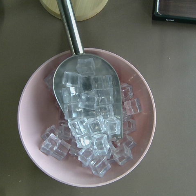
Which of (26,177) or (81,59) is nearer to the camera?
(81,59)

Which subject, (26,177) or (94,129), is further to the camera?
(26,177)

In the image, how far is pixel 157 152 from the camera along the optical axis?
1.190 ft

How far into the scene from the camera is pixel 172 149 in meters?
0.36

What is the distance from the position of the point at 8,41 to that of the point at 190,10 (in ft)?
1.19

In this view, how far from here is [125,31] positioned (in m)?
0.37

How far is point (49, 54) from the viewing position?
14.76 inches

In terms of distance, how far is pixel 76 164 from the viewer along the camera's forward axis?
317 millimetres

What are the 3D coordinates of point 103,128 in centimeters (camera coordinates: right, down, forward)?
(0.8, 4.5, 27.7)

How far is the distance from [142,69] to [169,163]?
0.620ft

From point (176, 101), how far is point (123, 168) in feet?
0.57

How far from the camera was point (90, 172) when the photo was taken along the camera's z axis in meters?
0.30

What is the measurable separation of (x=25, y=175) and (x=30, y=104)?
16.2cm

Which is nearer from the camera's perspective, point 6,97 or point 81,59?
point 81,59

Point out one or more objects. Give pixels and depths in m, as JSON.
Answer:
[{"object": "ice bowl", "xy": [28, 122], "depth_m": 0.292}]

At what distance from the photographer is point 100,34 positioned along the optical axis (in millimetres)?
374

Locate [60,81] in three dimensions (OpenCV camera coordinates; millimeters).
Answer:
(-56, -24, 282)

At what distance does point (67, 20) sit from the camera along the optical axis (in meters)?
0.25
